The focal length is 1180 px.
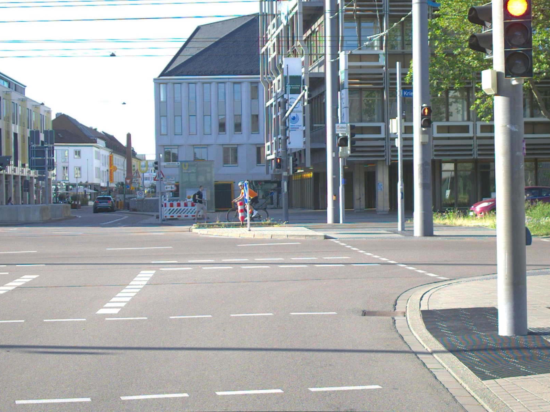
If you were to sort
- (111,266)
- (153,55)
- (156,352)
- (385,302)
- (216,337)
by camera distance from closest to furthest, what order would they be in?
(156,352) < (216,337) < (385,302) < (111,266) < (153,55)

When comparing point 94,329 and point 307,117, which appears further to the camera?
point 307,117

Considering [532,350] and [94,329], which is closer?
[532,350]

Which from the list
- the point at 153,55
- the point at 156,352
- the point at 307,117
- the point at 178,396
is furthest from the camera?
the point at 307,117

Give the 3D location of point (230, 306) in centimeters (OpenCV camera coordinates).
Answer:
(-54, 122, 1443)

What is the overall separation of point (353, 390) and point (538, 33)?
52.5m

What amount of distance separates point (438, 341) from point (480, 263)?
10851mm

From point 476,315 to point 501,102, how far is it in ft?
167

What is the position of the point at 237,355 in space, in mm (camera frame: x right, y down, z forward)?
(-330, 1304, 10339)

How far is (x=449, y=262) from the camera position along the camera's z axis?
2197 centimetres

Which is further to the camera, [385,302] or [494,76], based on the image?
[494,76]

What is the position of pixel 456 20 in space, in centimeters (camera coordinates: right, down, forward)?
(897, -910, 5819)

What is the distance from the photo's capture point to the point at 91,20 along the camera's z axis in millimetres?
36750

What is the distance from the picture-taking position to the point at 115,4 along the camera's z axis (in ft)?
112

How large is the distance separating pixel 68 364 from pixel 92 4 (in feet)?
82.8

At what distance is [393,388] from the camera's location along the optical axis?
348 inches

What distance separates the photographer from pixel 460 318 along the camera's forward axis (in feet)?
43.2

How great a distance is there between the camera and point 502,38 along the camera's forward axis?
191ft

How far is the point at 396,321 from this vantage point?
1303cm

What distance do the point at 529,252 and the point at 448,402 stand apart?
54.9 feet

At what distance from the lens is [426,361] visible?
33.9ft

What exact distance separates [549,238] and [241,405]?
2140 cm

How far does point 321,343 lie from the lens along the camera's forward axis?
1122cm
